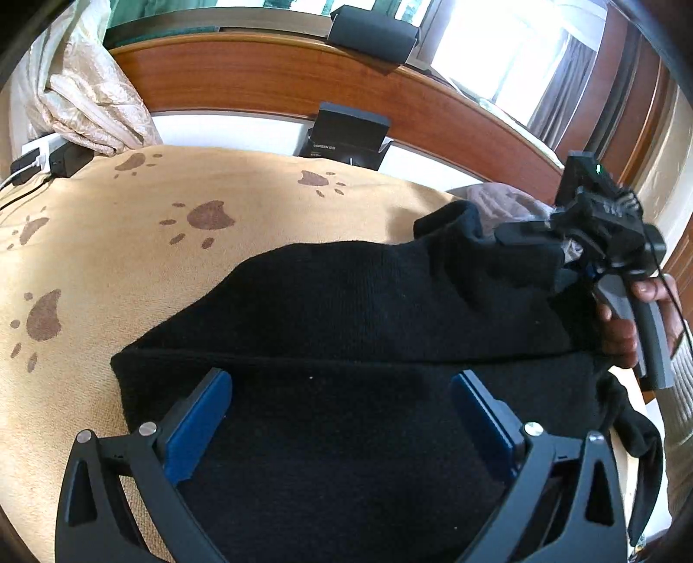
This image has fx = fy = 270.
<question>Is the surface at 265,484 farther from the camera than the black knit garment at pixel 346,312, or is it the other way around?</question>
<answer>the black knit garment at pixel 346,312</answer>
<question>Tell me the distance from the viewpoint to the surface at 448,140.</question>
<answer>0.330 meters</answer>
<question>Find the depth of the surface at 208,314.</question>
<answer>0.127 meters</answer>
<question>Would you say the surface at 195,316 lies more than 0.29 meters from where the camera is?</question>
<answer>no</answer>
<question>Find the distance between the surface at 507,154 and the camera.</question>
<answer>0.346 meters</answer>
